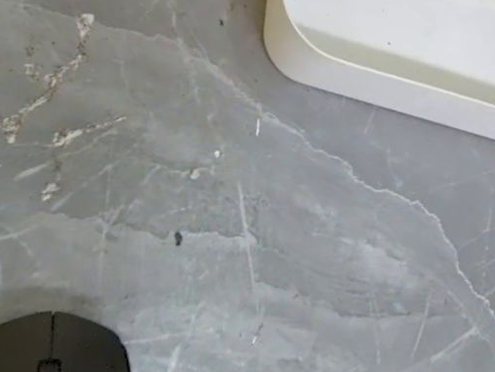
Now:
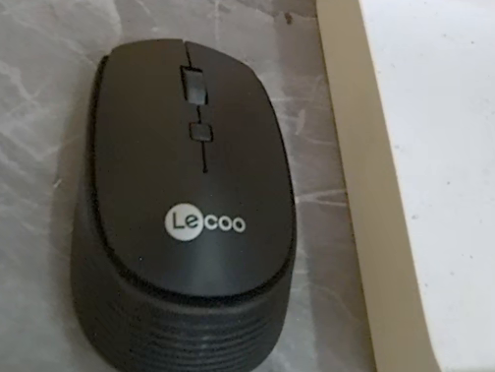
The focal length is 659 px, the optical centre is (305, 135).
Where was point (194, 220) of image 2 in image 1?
out of view
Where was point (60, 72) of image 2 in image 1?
out of view
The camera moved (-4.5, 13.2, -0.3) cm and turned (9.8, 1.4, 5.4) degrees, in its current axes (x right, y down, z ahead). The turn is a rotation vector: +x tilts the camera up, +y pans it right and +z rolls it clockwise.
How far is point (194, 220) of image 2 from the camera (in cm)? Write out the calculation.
Match in image 1: out of view, so can't triangulate
Estimated depth ≈ 16.4 cm
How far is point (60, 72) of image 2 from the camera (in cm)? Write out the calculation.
Match in image 1: out of view, so can't triangulate
Estimated depth ≈ 20.6 cm
